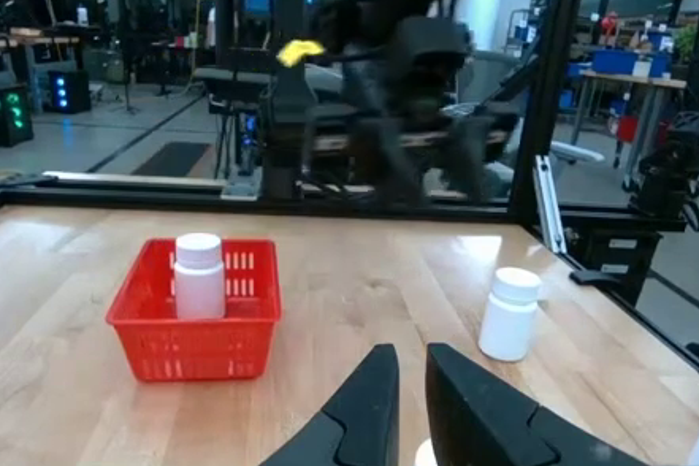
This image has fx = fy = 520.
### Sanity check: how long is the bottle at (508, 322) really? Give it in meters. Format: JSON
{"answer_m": 0.077}

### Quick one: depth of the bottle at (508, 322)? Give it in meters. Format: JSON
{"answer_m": 0.415}

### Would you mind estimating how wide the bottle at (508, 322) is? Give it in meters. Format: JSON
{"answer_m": 0.037}

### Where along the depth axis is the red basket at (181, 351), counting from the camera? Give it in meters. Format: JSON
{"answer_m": 0.353}

